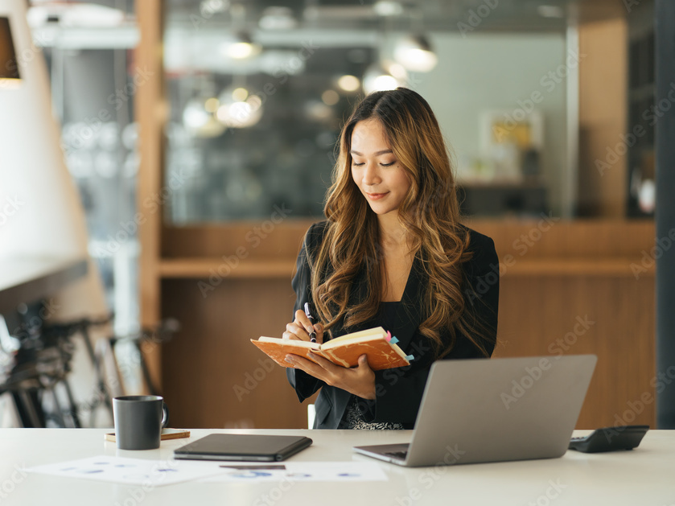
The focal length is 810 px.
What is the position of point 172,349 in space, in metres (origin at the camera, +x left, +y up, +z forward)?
(0.86, -0.50, 4.21)

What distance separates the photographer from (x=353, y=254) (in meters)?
1.82

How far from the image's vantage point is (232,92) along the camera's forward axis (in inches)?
285

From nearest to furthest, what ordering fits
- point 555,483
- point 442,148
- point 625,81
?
point 555,483 < point 442,148 < point 625,81

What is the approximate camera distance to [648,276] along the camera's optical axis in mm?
4101

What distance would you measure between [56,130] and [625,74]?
381cm

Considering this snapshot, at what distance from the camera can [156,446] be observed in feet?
4.49

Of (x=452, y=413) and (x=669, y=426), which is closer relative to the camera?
(x=452, y=413)

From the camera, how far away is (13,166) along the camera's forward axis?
397 centimetres

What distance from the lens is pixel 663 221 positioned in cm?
189

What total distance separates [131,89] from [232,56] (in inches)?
36.6

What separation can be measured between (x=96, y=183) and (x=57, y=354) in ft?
13.3

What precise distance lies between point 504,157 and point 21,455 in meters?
6.45

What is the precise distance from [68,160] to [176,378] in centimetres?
315

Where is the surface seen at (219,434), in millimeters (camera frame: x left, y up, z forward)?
(207, -318, 1422)

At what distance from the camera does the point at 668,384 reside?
6.12 feet

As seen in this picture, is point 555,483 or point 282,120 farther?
point 282,120

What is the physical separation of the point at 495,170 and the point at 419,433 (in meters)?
6.32

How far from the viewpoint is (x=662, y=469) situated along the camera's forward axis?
1293mm

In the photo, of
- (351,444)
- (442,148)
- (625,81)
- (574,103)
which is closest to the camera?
(351,444)

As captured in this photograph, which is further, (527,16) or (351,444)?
(527,16)

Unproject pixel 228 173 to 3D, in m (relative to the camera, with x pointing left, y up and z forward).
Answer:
(1.01, 0.74, 7.55)

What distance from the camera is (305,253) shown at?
6.21ft
